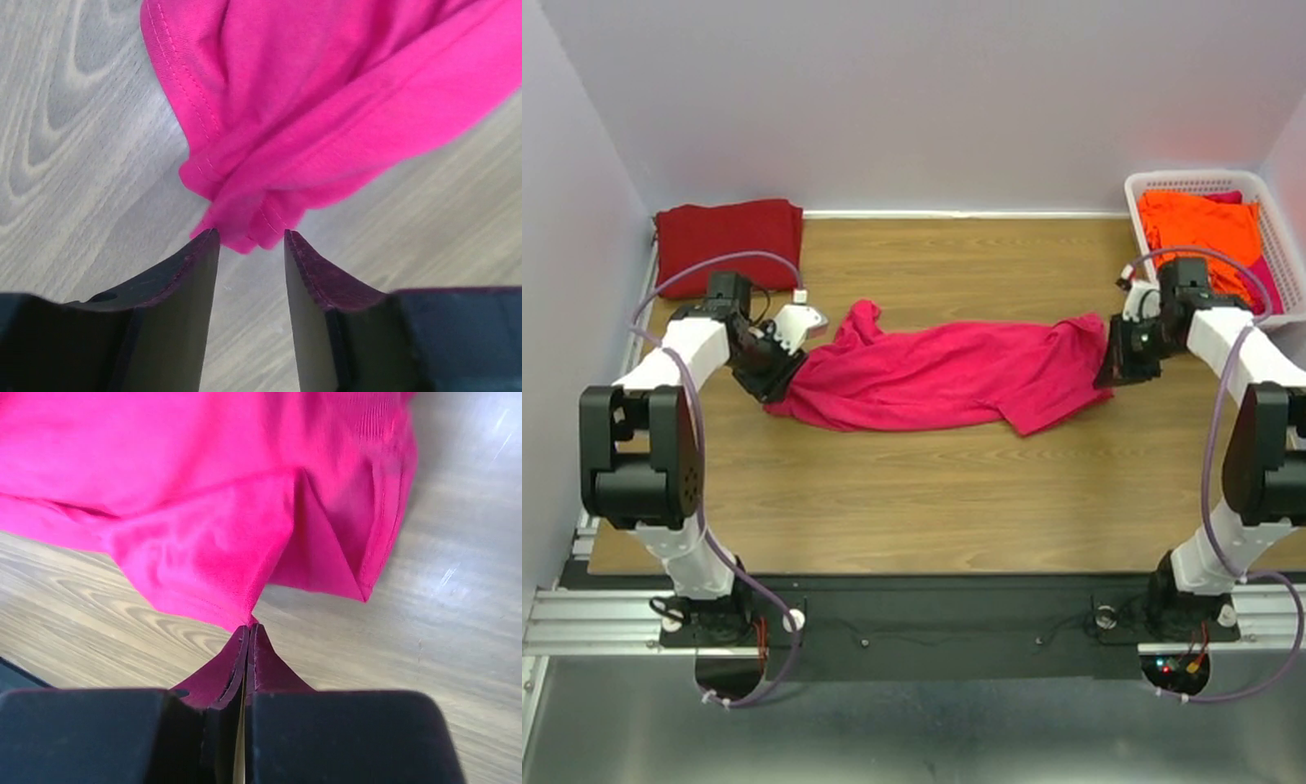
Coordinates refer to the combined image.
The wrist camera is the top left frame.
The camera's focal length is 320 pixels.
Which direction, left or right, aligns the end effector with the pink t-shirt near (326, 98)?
right

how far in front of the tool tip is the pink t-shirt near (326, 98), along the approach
50 millimeters

